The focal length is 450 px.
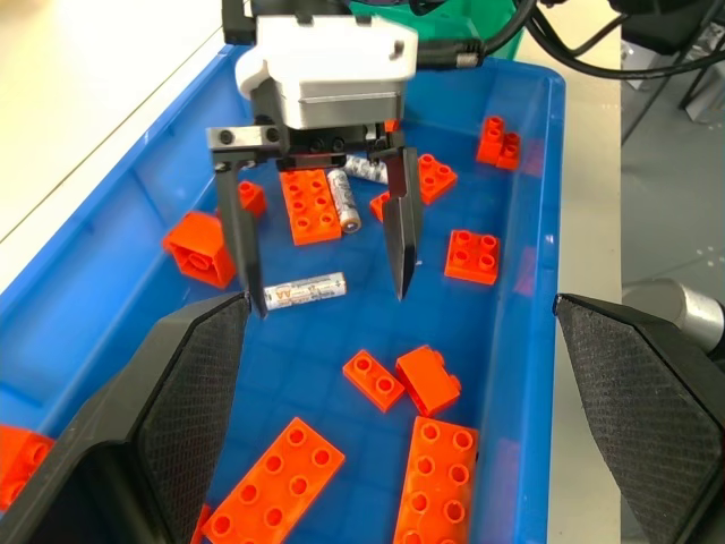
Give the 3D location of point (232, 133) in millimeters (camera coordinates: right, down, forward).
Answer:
(-54, -59, 188)

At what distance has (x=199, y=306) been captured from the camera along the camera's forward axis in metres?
0.086

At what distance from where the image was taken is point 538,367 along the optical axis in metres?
0.172

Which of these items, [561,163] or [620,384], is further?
[561,163]

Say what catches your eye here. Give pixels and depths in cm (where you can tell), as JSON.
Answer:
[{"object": "blue bin", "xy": [532, 169]}, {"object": "battery", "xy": [303, 292], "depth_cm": 25.1}]

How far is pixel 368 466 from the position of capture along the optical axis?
0.682ft

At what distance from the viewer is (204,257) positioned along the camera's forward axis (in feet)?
0.809

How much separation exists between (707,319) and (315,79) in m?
0.410

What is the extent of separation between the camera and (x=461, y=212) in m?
0.298

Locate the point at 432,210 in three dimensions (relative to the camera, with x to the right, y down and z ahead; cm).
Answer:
(4.8, -4.3, 29.8)

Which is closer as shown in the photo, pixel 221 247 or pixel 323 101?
pixel 323 101

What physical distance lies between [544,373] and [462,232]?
0.119m

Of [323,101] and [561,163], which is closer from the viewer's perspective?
[323,101]

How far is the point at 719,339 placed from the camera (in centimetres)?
37.0

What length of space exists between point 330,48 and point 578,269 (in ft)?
0.699

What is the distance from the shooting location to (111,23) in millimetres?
450

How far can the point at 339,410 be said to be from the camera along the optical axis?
22.3 cm

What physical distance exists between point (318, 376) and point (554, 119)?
0.678ft
